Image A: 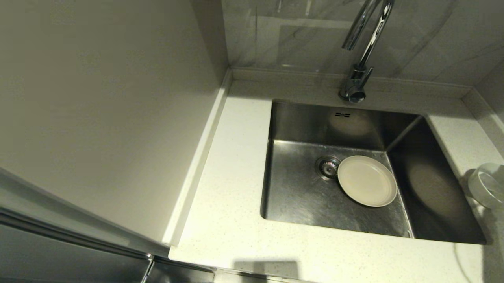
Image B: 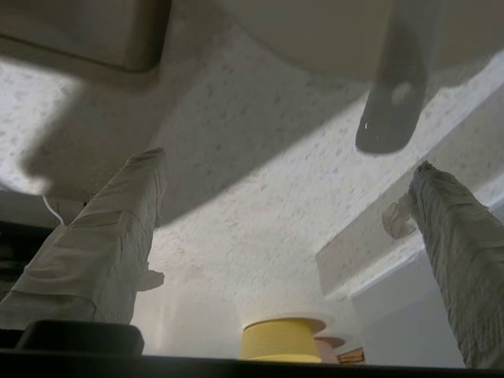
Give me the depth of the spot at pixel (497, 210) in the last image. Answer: 6.9 inches
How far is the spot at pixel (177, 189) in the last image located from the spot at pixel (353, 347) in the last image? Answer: 20.0 inches
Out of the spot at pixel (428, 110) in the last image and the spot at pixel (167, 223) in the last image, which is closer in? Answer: the spot at pixel (428, 110) in the last image
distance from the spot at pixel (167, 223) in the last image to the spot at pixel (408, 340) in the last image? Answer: 7.2 inches
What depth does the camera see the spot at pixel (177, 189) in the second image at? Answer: 8.5 inches
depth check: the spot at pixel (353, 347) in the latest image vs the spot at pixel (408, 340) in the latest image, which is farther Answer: the spot at pixel (353, 347) in the latest image
